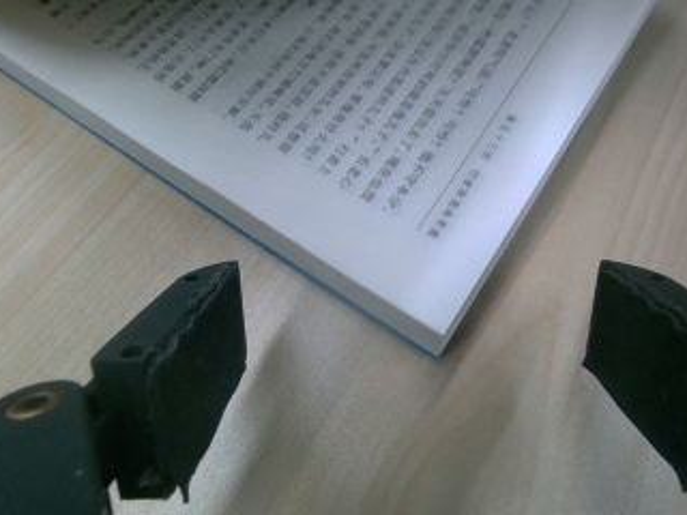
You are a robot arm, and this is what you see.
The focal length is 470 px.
> Let me know the depth of the spot at pixel (157,179). Use m. Return JSON.
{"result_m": 0.149}
> need distance the spot at pixel (157,179) to the spot at pixel (466,228)
Use m. Return JSON.
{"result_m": 0.097}
> If I'm looking through this camera, how far away is the spot at pixel (22,52), in m? Return JSON.
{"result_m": 0.166}
> what's the real distance the spot at pixel (237,402) to the spot at pixel (383,108)
Use m. Return JSON.
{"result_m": 0.104}
> Which is closer to the camera if you compare the spot at pixel (237,402) and the spot at pixel (383,108)? Return JSON.
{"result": "spot at pixel (237,402)"}
